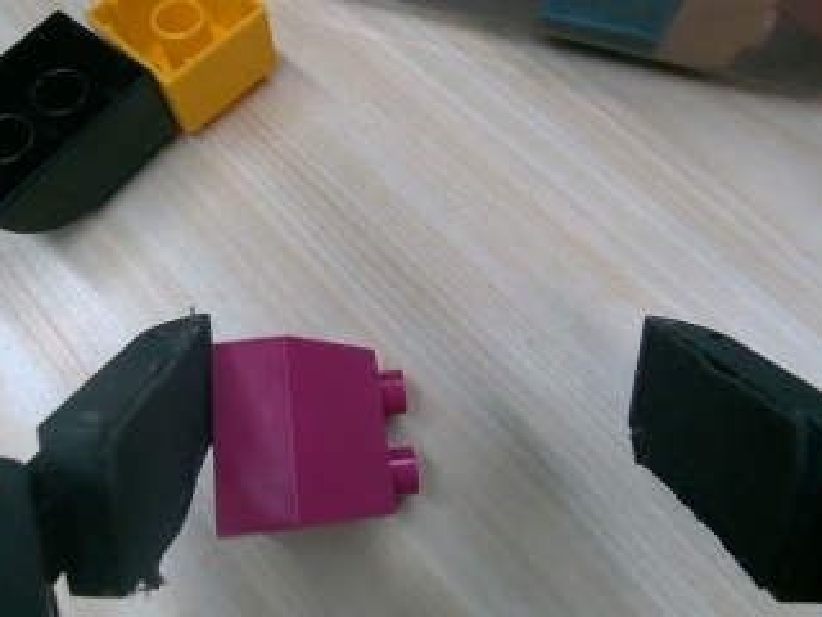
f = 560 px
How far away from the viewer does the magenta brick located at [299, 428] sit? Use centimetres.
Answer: About 9.8 cm.
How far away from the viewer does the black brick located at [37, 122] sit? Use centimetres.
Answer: About 12.6 cm.
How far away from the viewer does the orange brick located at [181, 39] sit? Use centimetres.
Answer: About 13.3 cm.
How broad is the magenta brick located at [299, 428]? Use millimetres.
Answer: About 28 mm.
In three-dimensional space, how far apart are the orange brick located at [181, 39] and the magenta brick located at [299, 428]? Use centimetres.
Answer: About 9.8 cm.
